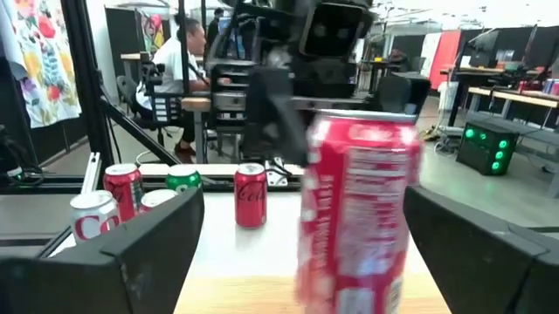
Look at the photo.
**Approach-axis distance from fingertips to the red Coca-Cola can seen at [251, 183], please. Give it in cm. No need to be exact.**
40 cm

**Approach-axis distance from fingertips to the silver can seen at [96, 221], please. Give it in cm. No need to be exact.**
26 cm

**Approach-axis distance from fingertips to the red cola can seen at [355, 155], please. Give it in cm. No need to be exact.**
2 cm

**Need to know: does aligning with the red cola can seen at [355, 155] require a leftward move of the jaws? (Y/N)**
N

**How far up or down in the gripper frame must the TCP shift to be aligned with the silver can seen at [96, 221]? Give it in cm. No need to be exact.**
down 18 cm

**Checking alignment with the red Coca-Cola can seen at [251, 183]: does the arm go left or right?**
left

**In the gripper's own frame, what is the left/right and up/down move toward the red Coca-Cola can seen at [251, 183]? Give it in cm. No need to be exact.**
left 6 cm and down 19 cm

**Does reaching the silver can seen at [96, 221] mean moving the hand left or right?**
left

